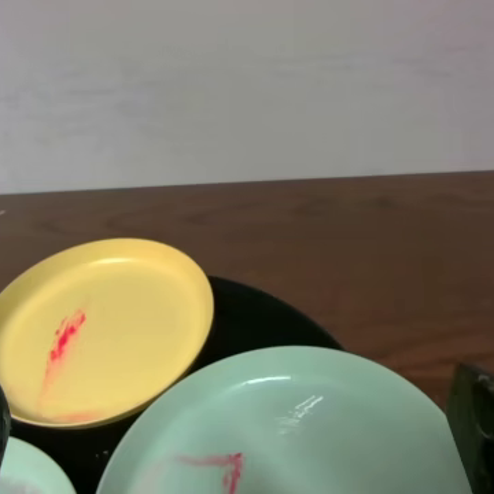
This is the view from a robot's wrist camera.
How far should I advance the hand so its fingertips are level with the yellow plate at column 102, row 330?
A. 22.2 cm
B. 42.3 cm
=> A.
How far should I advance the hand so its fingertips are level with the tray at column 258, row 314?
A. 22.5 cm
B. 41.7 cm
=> A.
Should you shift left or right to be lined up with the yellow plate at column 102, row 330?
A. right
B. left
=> B.
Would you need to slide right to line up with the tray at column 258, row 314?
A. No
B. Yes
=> B.
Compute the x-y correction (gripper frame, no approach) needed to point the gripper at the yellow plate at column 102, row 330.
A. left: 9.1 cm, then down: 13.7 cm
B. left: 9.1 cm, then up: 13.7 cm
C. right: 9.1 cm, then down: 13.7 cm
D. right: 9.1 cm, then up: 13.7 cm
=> A.
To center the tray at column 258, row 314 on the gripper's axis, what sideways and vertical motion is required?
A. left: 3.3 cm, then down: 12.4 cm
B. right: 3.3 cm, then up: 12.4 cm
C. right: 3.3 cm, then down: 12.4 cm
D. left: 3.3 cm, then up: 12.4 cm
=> C.
